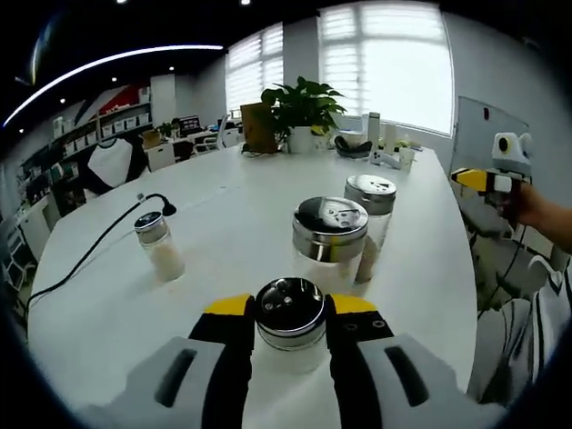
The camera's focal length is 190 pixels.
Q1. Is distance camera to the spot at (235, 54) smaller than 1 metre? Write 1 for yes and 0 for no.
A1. 0

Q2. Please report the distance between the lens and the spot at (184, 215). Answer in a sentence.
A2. The distance between the lens and the spot at (184, 215) is 0.38 metres.

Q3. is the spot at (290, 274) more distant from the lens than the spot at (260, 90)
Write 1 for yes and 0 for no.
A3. 0

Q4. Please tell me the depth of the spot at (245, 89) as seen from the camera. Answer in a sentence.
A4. In camera coordinates, the spot at (245, 89) has a depth of 3.05 metres.

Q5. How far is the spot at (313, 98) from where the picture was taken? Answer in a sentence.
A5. Relative to the camera, the spot at (313, 98) sits at a depth of 0.69 metres.

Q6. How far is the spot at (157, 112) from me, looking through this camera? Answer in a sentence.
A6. The spot at (157, 112) sits 3.36 metres from the camera.

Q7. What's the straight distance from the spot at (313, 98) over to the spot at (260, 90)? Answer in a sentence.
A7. In the real scene, the spot at (313, 98) and the spot at (260, 90) are separated by 2.81 metres, point to point.

